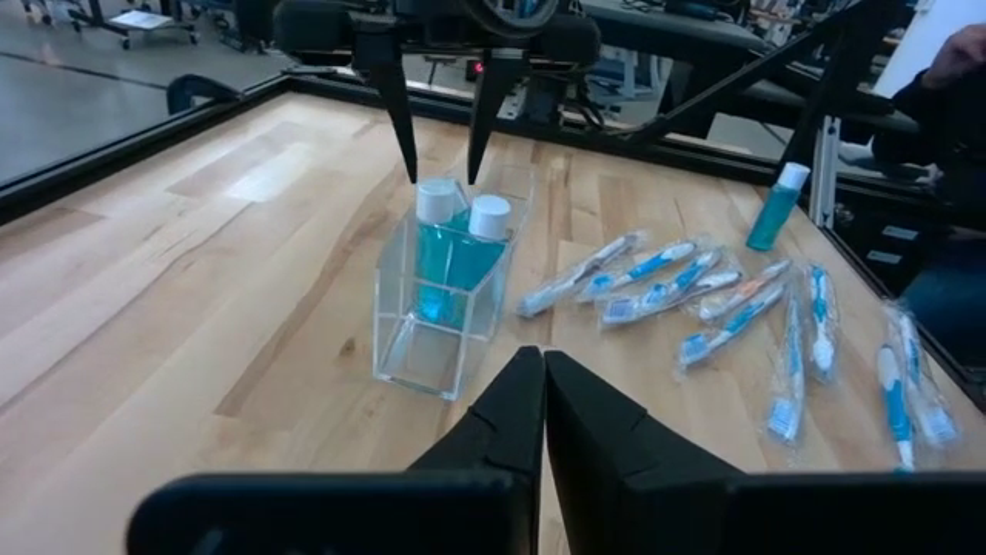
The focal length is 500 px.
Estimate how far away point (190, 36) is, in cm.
340.2
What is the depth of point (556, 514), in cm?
23.0
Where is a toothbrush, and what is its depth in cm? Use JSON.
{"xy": [898, 423], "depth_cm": 29.9}
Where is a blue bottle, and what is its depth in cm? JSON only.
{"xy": [786, 191], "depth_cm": 45.8}
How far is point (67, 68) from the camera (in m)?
2.598
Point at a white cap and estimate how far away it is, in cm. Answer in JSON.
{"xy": [490, 207], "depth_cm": 28.9}
